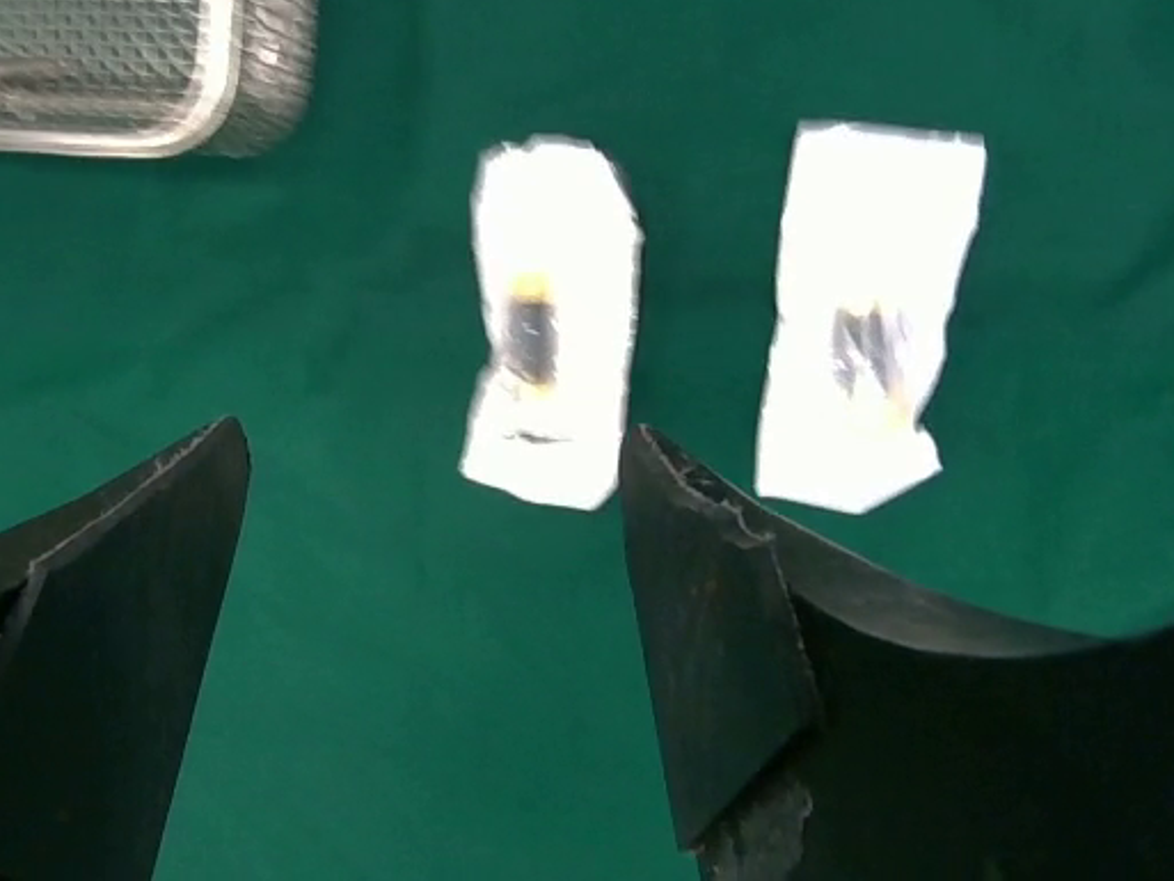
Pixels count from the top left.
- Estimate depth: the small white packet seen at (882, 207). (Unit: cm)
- 26 cm
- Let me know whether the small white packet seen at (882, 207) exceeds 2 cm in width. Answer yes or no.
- yes
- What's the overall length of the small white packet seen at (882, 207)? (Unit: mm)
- 114 mm
